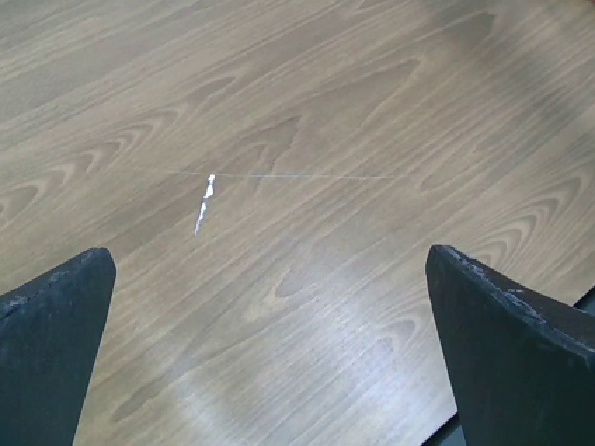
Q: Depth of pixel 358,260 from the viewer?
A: around 0.426 meters
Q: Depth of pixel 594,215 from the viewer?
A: around 0.493 meters
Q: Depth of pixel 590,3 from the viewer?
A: around 0.580 meters
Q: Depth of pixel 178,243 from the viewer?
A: around 0.396 meters
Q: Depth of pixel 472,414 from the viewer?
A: around 0.122 meters
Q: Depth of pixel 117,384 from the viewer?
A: around 0.358 meters
